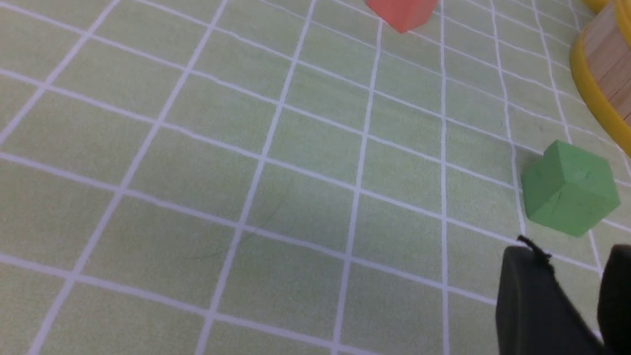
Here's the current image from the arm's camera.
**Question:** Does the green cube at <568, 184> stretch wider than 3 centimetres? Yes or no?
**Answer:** yes

